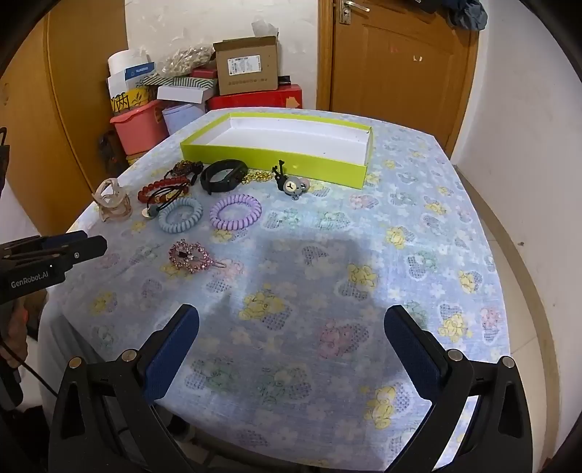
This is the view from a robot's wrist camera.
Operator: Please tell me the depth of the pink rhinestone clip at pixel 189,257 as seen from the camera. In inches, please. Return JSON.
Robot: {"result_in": 7.2}
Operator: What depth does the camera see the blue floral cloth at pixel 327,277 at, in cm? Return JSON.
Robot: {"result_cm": 17.9}
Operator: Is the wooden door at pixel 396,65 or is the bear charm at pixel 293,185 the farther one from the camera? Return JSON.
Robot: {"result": "wooden door"}
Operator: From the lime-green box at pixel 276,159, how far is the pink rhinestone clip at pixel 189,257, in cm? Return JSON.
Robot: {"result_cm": 16.1}
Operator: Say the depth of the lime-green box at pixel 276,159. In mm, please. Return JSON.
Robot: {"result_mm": 267}
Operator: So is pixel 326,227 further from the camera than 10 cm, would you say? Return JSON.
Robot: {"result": true}
